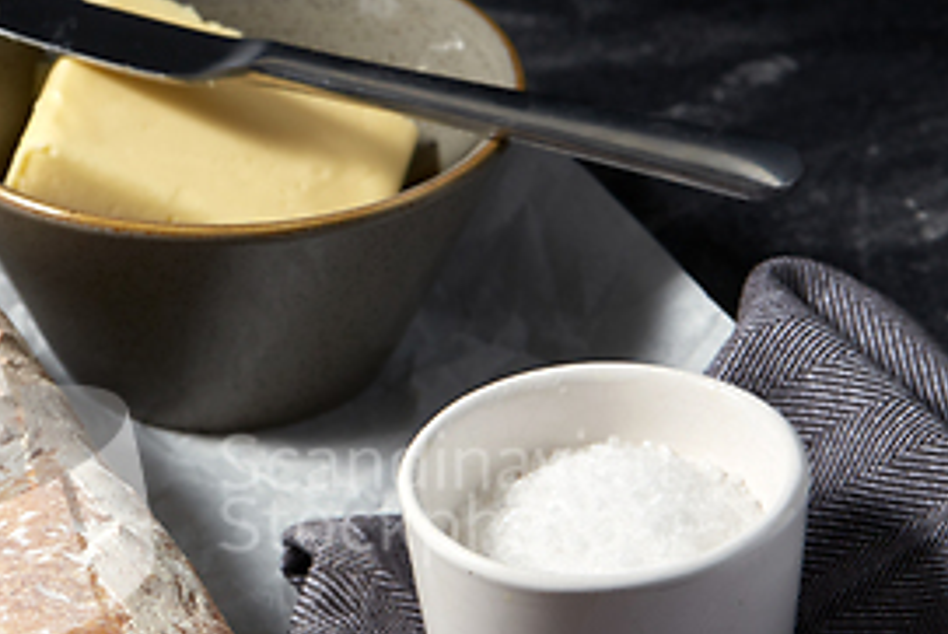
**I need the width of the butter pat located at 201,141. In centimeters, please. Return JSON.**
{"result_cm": 4.1}

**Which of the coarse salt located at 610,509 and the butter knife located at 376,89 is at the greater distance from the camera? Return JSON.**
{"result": "butter knife"}

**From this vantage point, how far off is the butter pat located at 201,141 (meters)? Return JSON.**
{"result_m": 0.511}

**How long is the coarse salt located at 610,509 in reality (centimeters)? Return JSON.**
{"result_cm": 5.0}

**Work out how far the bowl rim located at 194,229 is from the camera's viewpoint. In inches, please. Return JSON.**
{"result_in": 19.4}

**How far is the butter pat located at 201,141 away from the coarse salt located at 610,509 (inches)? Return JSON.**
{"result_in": 5.4}

